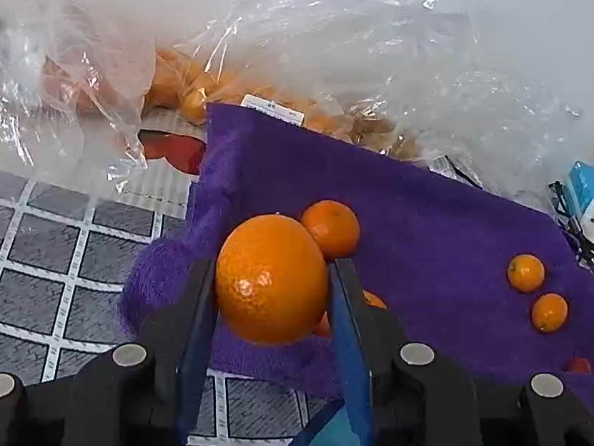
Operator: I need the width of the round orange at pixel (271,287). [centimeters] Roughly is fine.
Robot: Approximately 3 cm.
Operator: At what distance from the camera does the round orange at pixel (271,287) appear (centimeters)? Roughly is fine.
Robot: Depth: 10 cm.
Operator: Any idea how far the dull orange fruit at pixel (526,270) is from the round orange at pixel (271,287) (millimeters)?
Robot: The distance is about 304 mm.
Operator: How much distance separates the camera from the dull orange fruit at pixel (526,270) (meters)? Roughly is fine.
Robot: Somewhere near 0.31 m.
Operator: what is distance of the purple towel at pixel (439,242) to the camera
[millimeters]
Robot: It's 346 mm away.
